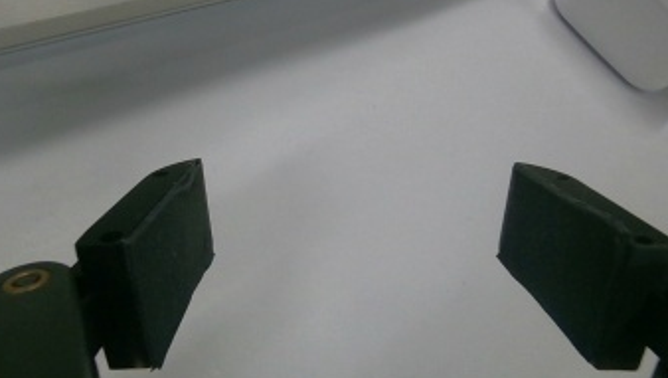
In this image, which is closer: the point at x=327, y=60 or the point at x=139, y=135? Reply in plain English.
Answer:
The point at x=139, y=135 is in front.
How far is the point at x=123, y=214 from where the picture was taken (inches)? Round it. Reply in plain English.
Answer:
I'd say 3 in.
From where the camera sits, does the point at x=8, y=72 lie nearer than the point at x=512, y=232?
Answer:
no
